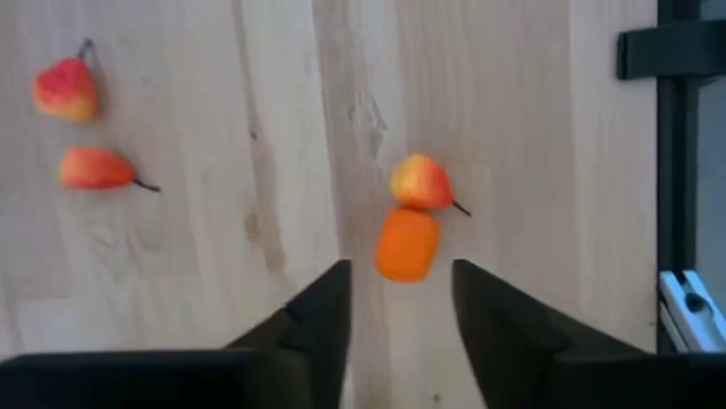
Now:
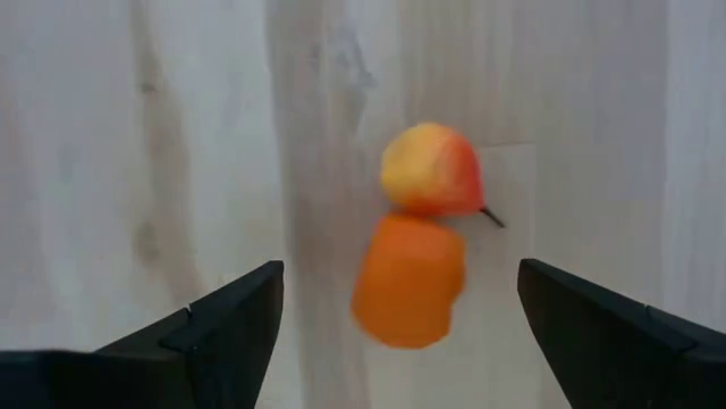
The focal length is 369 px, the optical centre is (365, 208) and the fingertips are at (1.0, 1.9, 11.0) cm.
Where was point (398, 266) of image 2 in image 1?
[399, 237]
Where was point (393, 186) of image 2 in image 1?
[397, 192]
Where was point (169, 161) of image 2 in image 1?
[265, 178]
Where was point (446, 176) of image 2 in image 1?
[426, 188]
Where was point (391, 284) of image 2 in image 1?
[396, 247]
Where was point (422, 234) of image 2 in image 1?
[414, 220]
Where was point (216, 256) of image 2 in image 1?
[293, 233]
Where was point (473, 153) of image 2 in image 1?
[445, 173]
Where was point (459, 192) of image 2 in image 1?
[435, 197]
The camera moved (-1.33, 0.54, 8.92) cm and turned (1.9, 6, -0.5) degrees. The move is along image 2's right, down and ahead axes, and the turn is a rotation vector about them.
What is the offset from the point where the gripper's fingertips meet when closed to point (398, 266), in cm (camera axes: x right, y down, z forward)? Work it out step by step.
Same point in image 1: (399, 237)
Lens distortion: small
Without the rotation = (399, 237) rotated by (-1.9, -6, 0.5) degrees = (360, 249)
Shift in x = 360 - 398 = -38 px
Pixels from centre = 360 - 365 = -5 px
Depth = (focal length * move right - pixels from centre * move ahead) / shift = (369 * (-1.33) - (-5) * 8.92) / (-38) = (-490.77 - (-44.6)) / (-38) = -446.17 / (-38) = 11.7 cm
Right of the camera = (x - centre x) * depth / focal length = (398 - 365) * 11.7 / 369 = 1.0 cm
Down from the camera = (y - centre y) * depth / focal length = (266 - 208) * 11.7 / 369 = 1.8 cm
From the fingertips = (right, down, depth) - fingertips = (1.0, 1.8, 11.7) - (1.0, 1.9, 11.0) = (0.0, -0.1, 0.7) cm
Between the fingers? maybe
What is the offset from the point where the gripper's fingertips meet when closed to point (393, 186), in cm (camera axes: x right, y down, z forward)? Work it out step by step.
Same point in image 1: (397, 192)
Lens distortion: small
Without the rotation = (397, 192) rotated by (-1.9, -6, 0.5) degrees = (358, 204)
Shift in x = 358 - 393 = -35 px
Pixels from centre = 358 - 365 = -7 px
Depth = (focal length * move right - pixels from centre * move ahead) / shift = (369 * (-1.33) - (-7) * 8.92) / (-35) = (-490.77 - (-62.44)) / (-35) = -428.33 / (-35) = 12.2 cm
Right of the camera = (x - centre x) * depth / focal length = (393 - 365) * 12.2 / 369 = 0.9 cm
Down from the camera = (y - centre y) * depth / focal length = (186 - 208) * 12.2 / 369 = -0.7 cm
From the fingertips = (right, down, depth) - fingertips = (0.9, -0.7, 12.2) - (1.0, 1.9, 11.0) = (-0.1, -2.6, 1.2) cm
Between the fingers? no
